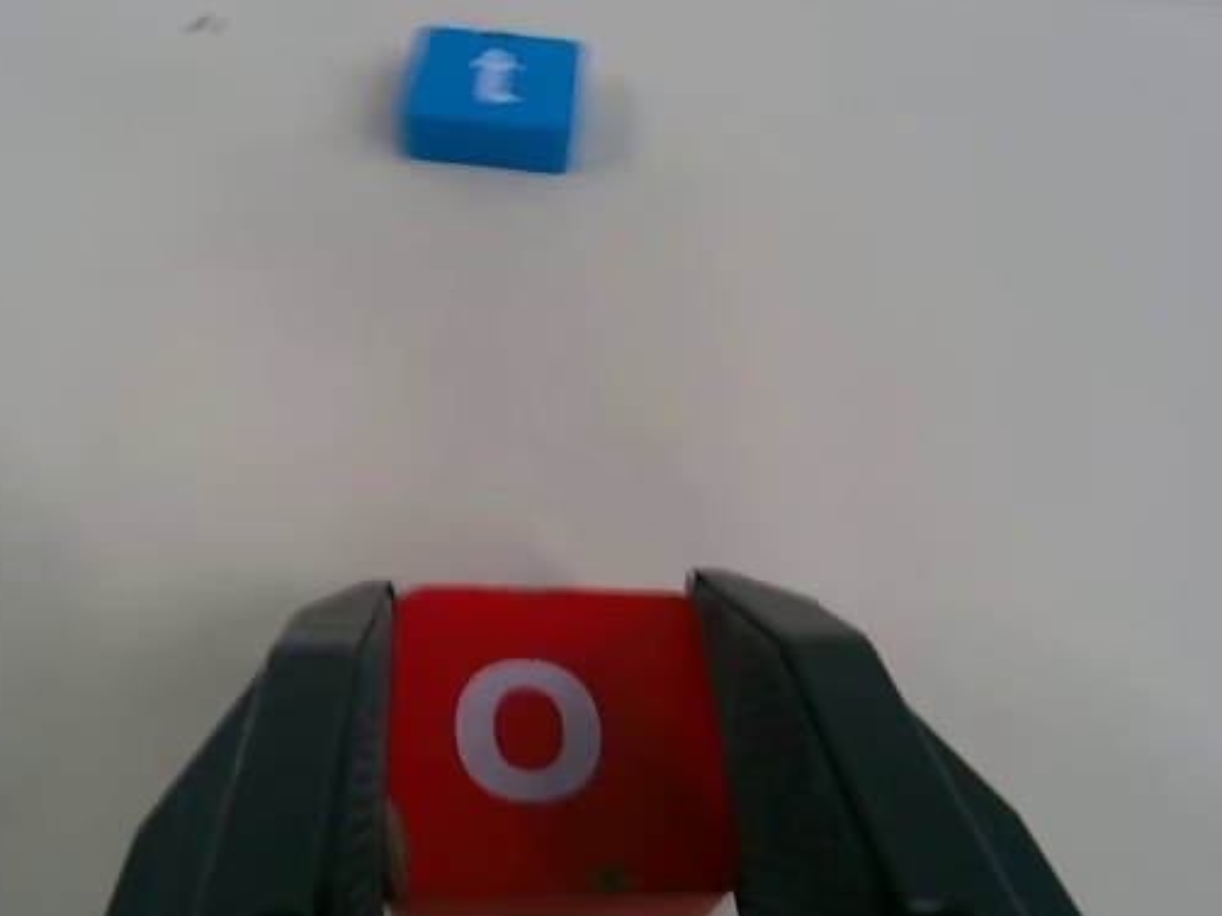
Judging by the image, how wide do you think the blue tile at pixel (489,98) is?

about 3cm

